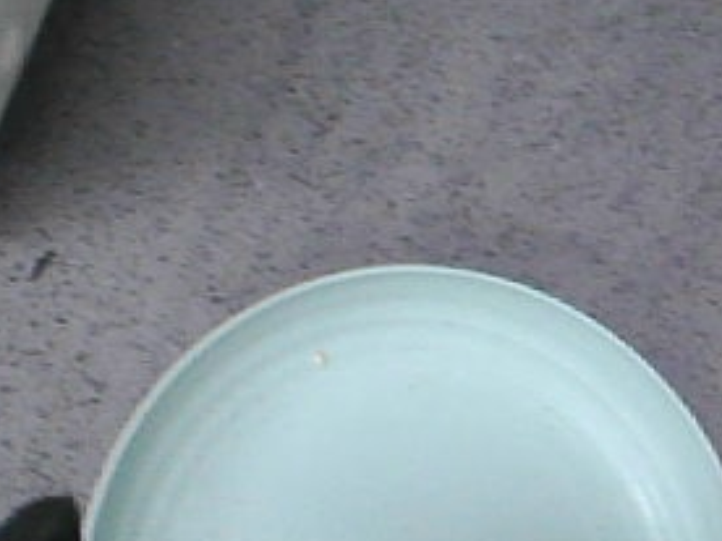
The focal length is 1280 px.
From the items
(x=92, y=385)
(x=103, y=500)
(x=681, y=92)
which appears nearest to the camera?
(x=103, y=500)

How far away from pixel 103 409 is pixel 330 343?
7.3 centimetres

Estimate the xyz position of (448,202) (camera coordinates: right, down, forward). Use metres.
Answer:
(0.032, -0.025, 0.462)

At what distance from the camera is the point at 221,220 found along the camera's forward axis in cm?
44.4

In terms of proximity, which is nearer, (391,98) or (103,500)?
(103,500)

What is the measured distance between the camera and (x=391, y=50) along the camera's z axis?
0.488 meters

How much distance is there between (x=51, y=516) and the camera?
0.369ft

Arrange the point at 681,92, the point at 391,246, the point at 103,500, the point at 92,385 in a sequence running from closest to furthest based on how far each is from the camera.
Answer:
the point at 103,500, the point at 92,385, the point at 391,246, the point at 681,92

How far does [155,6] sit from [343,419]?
0.173 metres

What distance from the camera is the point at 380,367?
1.389 ft

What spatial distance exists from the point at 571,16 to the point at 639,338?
14.1 centimetres

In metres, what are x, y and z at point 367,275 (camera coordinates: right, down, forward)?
(0.002, 0.002, 0.412)

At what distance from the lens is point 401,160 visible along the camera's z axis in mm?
466

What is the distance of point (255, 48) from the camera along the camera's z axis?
47.8 cm

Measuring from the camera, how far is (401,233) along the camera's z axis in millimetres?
452

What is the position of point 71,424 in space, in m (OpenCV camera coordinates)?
(-0.088, 0.047, 0.405)

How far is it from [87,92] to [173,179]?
0.044 metres

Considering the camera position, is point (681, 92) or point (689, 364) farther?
point (681, 92)

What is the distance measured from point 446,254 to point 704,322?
0.099m

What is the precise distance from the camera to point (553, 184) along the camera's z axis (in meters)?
0.474

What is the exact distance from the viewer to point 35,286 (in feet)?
1.388

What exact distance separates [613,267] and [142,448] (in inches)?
7.18

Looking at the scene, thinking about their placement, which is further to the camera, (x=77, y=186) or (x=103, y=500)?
(x=77, y=186)
